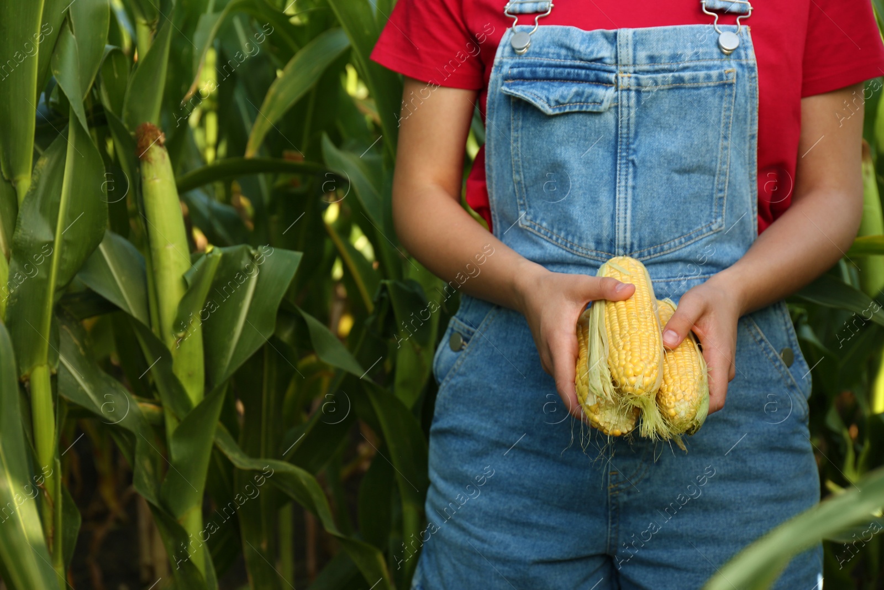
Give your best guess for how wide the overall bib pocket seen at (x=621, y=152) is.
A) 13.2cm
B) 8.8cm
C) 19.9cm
C)
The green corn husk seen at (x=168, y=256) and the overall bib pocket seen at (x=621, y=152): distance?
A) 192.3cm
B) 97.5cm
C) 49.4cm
C)
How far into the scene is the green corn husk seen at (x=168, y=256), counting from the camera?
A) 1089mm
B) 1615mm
A)
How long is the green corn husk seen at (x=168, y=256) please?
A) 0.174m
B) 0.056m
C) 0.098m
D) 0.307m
D)
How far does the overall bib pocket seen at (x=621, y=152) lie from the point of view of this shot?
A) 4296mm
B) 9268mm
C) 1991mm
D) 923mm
D)
